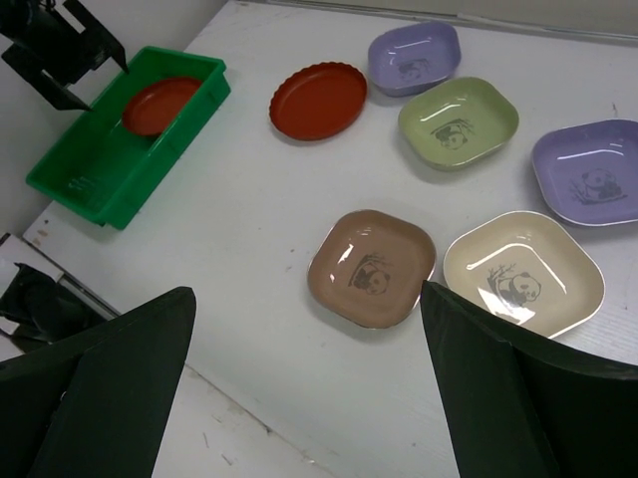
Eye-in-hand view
Find the distance between the spot at pixel column 297, row 66 and the spot at pixel column 416, row 213. In centimeters, please. Round it.
Answer:
About 40 centimetres
Which is more close to camera, the spot at pixel column 505, row 29 or the spot at pixel column 56, row 306?
Answer:
The spot at pixel column 56, row 306
Depth estimate for the spot at pixel column 163, row 385, please. In centimeters, please. Round it.
Answer:
About 12 centimetres
